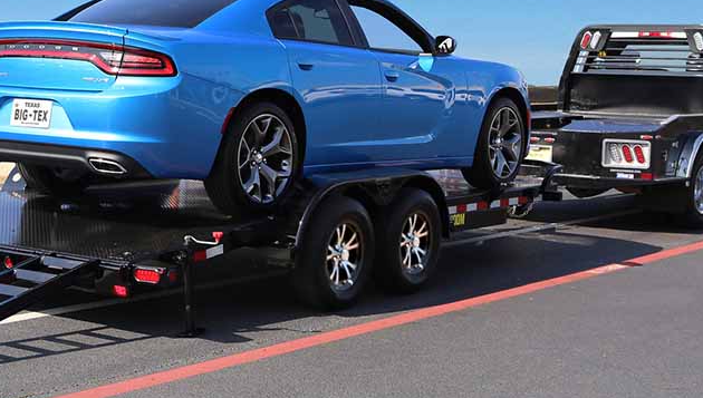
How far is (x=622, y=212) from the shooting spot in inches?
535

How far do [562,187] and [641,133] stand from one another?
96cm

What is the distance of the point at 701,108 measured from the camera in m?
13.3

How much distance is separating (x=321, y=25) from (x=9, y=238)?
2609mm

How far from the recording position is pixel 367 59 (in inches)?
317

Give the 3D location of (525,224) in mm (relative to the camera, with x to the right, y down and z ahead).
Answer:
(1778, 257, 12131)

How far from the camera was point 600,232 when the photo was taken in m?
11.9

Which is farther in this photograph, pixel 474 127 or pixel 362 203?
pixel 474 127

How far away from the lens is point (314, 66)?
24.6ft

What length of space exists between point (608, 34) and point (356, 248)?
7149mm

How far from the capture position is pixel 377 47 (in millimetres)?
8318

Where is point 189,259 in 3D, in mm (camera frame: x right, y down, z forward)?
(-909, 339, 6402)

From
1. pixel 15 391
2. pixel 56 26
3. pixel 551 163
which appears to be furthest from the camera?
pixel 551 163

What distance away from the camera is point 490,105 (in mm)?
9570

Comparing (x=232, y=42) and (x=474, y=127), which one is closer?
(x=232, y=42)

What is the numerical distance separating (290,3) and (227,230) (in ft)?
5.93

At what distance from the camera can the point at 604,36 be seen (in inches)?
540

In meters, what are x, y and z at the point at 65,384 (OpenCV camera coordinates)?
(-1.40, 0.91, 5.59)

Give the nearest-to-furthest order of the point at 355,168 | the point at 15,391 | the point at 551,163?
the point at 15,391 → the point at 355,168 → the point at 551,163

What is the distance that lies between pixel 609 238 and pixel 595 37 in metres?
3.24

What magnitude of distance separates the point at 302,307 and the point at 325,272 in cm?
45

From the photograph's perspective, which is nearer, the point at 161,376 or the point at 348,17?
the point at 161,376

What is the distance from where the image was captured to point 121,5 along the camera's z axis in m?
7.71
